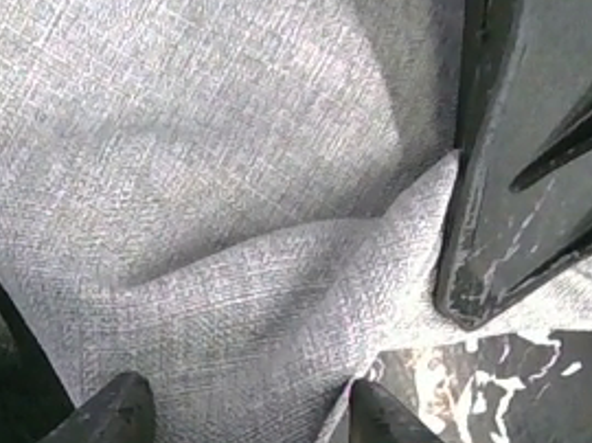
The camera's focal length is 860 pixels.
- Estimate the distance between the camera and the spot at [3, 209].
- 16.1 cm
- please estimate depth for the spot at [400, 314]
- 17.8 cm
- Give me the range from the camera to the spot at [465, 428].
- 21.1 cm
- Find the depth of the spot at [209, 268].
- 16.0 cm
